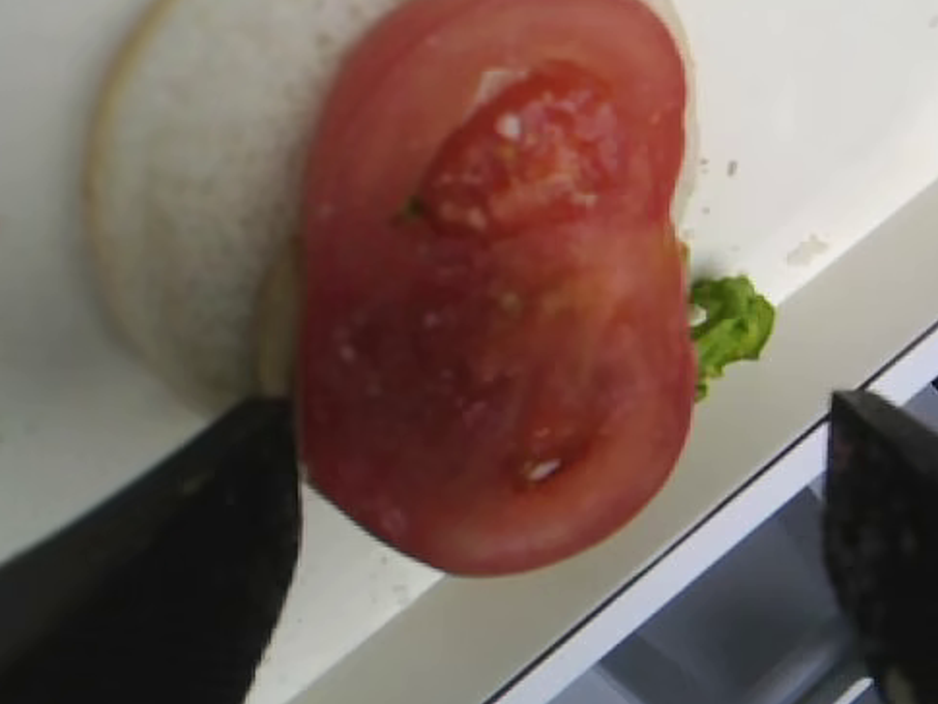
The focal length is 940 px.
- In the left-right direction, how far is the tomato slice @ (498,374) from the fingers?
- Left by 1.0 centimeters
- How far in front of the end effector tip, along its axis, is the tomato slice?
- 2.1 centimeters
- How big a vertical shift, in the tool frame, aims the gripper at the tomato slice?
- Up by 0.1 centimeters
